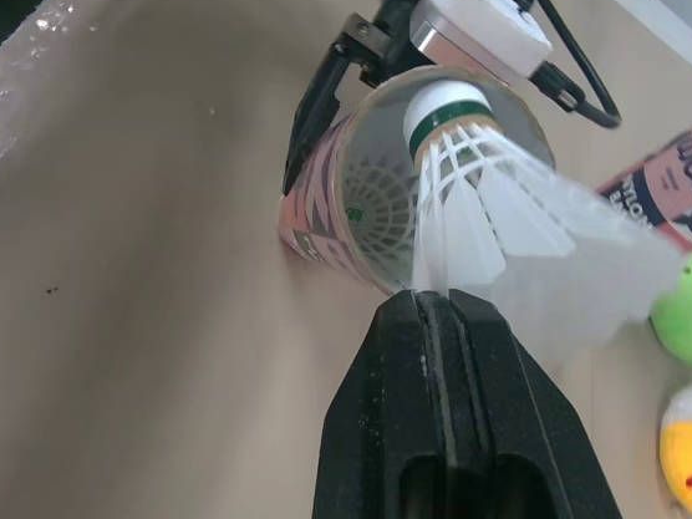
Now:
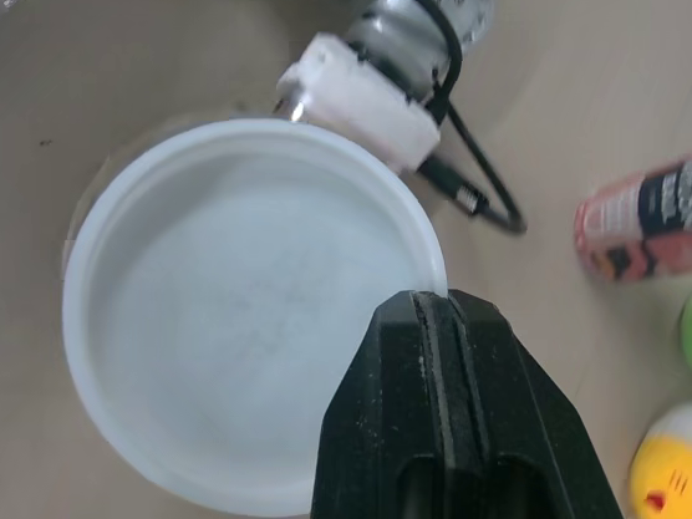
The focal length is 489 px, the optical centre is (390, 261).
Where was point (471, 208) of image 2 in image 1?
moved
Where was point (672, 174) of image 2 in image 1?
[616, 190]
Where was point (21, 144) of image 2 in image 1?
[31, 290]
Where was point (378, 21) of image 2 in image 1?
moved
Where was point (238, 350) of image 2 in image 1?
hidden
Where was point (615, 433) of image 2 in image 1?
[636, 434]
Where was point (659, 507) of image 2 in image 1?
out of view
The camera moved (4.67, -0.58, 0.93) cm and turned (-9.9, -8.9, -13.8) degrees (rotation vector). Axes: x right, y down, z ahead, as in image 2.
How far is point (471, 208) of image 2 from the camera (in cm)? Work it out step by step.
Match in image 1: it moved, so can't triangulate
Depth ≈ 27.1 cm
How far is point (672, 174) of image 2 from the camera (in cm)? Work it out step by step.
Match in image 1: (616, 190)
Lens distortion: small
Corrected for the turn = (616, 190) rotated by (9.9, 8.9, 13.8) degrees = (748, 165)
Disparity in x = 748 − 672 = 76 px
Pixels from centre = 748 − 390 = 358 px
Depth = (focal length × move right − pixels from centre × move ahead) ÷ disparity = (489 × 4.67 − 358 × 0.93) ÷ 76 = (2283.63 − 332.94) ÷ 76 = 1950.69 ÷ 76 = 25.7 cm
